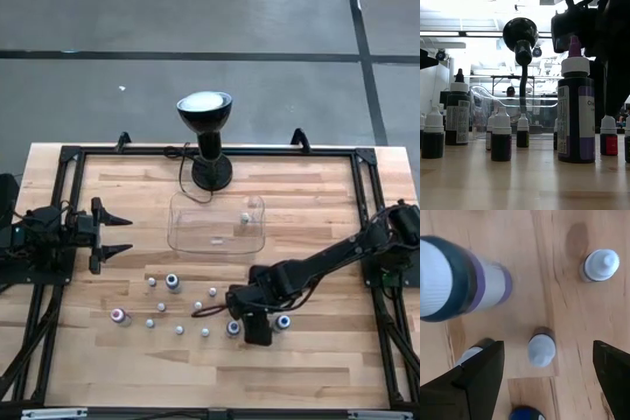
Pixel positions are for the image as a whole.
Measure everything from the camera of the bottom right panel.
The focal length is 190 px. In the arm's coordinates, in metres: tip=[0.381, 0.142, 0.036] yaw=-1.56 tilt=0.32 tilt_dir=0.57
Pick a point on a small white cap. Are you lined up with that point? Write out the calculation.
Small white cap: pixel (541, 348)
Where the gripper would land: (552, 342)
Gap right in the picture ~ -0.006 m
Gap up in the picture ~ -0.003 m
Picture right, in the arm's axes = (cos(yaw), sin(yaw)) = (cos(-1.56), sin(-1.56)) = (0.011, -1.000)
Picture up, in the arm's axes = (-sin(yaw), cos(yaw)) = (1.000, 0.011)
Move = gap right * picture right + gap up * picture up = -0.006 * (0.011, -1.000) + (-0.003) * (1.000, 0.011) = (-0.003, 0.006) m
Target = tip + move = (0.381, 0.142) + (-0.003, 0.006) = (0.378, 0.148) m
Length of the move = sqrt((-0.003)**2 + 0.006**2) = 0.007 m
Lined up (within 0.02 m)? 0.007 < 0.02, so yes
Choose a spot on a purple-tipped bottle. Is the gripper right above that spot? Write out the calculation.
Purple-tipped bottle: pixel (424, 276)
Where the gripper would land: (552, 342)
Gap right in the picture ~ -0.033 m
Gap up in the picture ~ 0.035 m
Picture right, in the arm's axes = (cos(yaw), sin(yaw)) = (cos(-1.56), sin(-1.56)) = (0.011, -1.000)
Picture up, in the arm's axes = (-sin(yaw), cos(yaw)) = (1.000, 0.011)
Move = gap right * picture right + gap up * picture up = -0.033 * (0.011, -1.000) + 0.035 * (1.000, 0.011) = (0.035, 0.033) m
Target = tip + move = (0.381, 0.142) + (0.035, 0.033) = (0.416, 0.175) m
Length of the move = sqrt(0.035**2 + 0.033**2) = 0.048 m
Lined up (within 0.02 m)? 0.048 >= 0.02, so no
